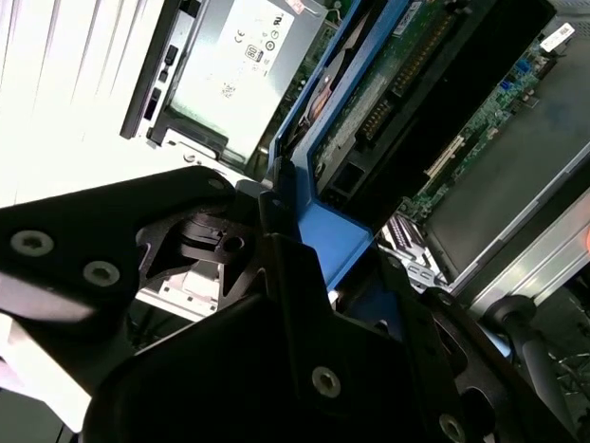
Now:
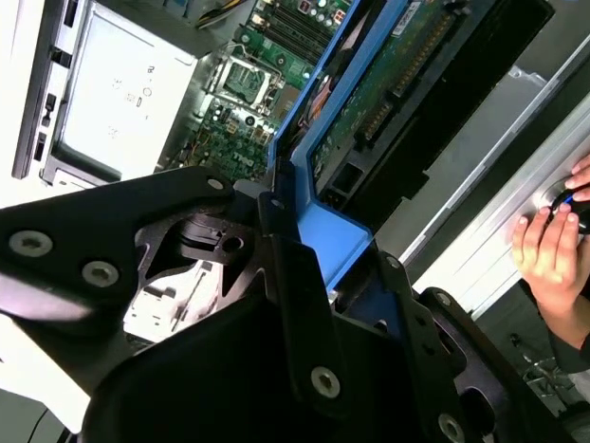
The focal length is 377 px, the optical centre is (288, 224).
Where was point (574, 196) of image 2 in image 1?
out of view
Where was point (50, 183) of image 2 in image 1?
[159, 143]
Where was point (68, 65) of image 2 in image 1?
[195, 14]
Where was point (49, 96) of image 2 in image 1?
[171, 48]
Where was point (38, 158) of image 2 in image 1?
[148, 117]
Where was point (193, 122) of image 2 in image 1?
hidden
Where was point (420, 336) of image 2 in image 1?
on the gripper
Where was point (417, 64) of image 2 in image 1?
moved
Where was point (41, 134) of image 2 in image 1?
[156, 90]
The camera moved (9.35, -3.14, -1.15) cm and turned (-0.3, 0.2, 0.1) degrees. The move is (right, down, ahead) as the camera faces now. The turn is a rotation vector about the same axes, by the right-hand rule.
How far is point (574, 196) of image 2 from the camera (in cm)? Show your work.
Same point in image 1: out of view, so can't triangulate
Estimated depth ≈ 46.7 cm
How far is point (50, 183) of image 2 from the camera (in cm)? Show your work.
Same point in image 1: (159, 143)
Lens distortion: small
Corrected for the turn = (159, 143) rotated by (0.3, -0.2, -0.1) degrees = (157, 141)
Shift in x = 157 - 50 = 107 px
Pixels from centre = 157 - 288 = -131 px
Depth = (focal length · move right - pixels from centre · move ahead) / shift = (377 · 9.35 - (-131) · (-1.15)) / 107 = (3524.95 - 150.65) / 107 = 3374.3 / 107 = 31.5 cm
